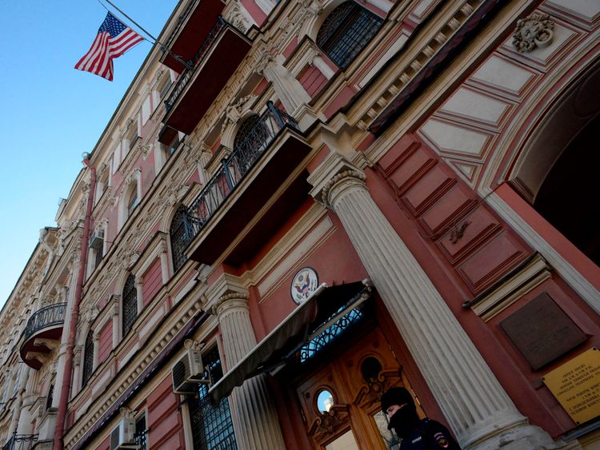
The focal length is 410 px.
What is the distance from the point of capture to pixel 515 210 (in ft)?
15.5

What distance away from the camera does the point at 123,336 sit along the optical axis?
1238cm

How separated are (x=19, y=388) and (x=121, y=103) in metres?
14.1

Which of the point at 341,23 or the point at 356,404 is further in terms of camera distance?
the point at 341,23

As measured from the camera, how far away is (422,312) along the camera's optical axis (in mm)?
4699

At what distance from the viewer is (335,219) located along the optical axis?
267 inches

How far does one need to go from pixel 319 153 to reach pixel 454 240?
9.33ft

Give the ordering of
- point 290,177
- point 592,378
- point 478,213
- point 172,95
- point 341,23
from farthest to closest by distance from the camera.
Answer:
point 172,95, point 341,23, point 290,177, point 478,213, point 592,378

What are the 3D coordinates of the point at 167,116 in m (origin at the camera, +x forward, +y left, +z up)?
(12.26, 3.95, 3.24)

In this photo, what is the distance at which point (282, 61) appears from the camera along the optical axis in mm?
10141

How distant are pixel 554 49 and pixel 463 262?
2839mm

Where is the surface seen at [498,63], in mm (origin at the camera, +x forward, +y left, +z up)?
(5512, -2664, 2166)

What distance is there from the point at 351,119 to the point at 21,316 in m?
26.7

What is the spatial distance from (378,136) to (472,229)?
2.40m

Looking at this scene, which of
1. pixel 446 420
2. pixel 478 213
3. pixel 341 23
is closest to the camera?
pixel 446 420

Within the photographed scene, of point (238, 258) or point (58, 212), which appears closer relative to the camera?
point (238, 258)

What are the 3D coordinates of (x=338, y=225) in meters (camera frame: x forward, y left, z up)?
(6.73, -0.62, -0.01)

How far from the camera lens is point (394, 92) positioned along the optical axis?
266 inches

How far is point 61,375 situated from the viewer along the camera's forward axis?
13.6 metres

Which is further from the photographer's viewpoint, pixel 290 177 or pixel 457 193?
pixel 290 177

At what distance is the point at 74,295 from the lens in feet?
51.8

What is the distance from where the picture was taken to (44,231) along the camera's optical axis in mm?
23844

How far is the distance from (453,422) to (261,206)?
4.89 meters
